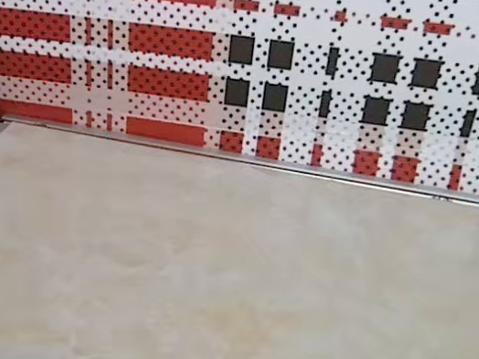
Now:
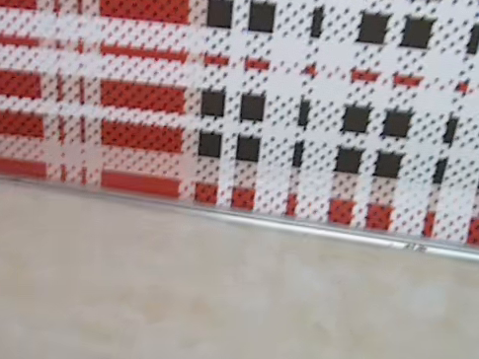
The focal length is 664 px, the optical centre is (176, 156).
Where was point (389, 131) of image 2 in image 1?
[418, 81]
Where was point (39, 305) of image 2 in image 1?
[66, 232]
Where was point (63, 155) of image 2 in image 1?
[89, 101]
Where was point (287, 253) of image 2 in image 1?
[314, 197]
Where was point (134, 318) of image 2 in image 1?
[161, 246]
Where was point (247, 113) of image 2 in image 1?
[275, 61]
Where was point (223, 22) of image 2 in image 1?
out of view
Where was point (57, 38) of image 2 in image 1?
out of view
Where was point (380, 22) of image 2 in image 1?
out of view
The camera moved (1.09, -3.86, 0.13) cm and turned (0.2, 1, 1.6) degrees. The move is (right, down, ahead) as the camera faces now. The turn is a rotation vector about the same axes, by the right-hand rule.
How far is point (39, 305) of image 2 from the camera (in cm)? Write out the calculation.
Match in image 1: (66, 232)
Lens distortion: small, but non-square pixels can throw off triangulation
Estimated depth ≈ 41.1 cm
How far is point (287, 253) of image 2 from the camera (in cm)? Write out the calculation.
Match in image 1: (314, 197)
Lens distortion: small, but non-square pixels can throw off triangulation
Estimated depth ≈ 46.6 cm
